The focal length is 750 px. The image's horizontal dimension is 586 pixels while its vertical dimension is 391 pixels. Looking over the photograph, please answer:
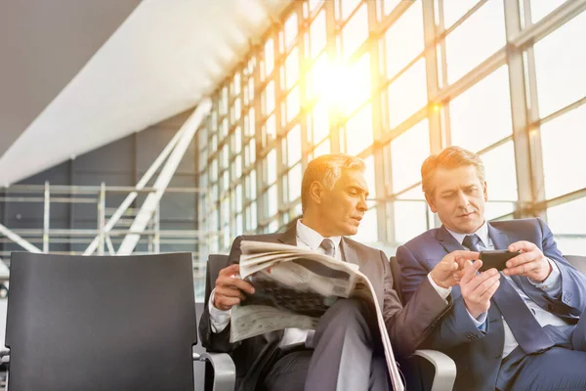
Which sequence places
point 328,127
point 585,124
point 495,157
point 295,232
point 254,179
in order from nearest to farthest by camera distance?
point 295,232 → point 585,124 → point 495,157 → point 328,127 → point 254,179

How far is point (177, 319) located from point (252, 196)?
12564 millimetres

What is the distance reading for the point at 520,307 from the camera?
2.13 metres

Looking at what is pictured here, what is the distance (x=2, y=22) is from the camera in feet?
26.7

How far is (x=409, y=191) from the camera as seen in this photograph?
28.0 feet

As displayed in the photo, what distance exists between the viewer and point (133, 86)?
14625 millimetres

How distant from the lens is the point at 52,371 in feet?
7.87

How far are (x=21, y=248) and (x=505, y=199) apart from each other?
13.6 m

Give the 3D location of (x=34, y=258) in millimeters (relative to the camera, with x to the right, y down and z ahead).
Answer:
(-852, 208, 2480)

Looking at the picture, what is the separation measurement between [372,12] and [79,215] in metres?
10.8

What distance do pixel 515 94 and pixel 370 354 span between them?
5120 millimetres

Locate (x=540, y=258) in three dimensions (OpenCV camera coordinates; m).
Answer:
(0.64, 0.16, 1.95)

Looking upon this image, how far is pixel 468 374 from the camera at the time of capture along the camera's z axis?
206cm

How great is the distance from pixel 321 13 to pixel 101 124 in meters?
6.70

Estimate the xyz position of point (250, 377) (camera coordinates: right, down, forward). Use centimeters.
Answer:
(-13, 55, 227)

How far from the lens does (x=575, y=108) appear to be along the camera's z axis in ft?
19.1

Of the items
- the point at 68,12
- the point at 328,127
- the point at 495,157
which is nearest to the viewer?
the point at 495,157

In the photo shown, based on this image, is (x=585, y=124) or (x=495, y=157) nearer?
(x=585, y=124)

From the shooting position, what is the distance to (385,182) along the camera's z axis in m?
9.12

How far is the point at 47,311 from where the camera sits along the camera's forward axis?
8.09 feet

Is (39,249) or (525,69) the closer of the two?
(525,69)

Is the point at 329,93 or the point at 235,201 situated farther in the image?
the point at 235,201

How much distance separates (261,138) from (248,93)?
1497 mm
